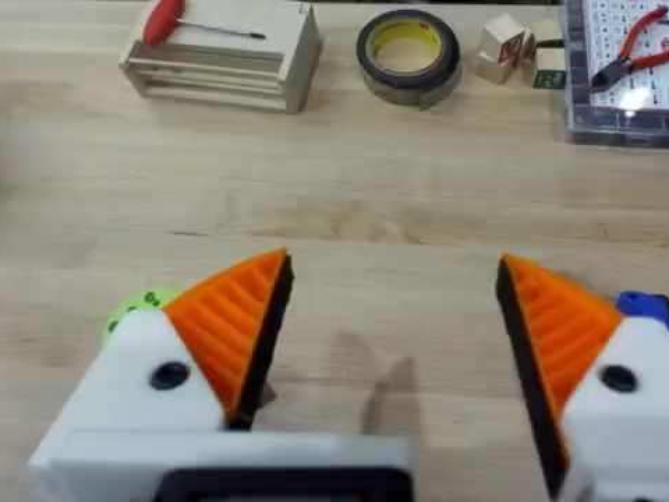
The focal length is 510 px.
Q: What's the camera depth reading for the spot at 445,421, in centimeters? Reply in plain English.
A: Its depth is about 41.8 centimeters.
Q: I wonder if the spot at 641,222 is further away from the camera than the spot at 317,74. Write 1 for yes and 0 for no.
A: 0
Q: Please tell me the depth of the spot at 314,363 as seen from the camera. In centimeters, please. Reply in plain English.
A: Looks like 45.2 centimeters.
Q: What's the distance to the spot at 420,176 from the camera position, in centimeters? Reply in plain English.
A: 51.0 centimeters from the camera.
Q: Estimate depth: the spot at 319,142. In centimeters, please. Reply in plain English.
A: 54.1 centimeters from the camera.
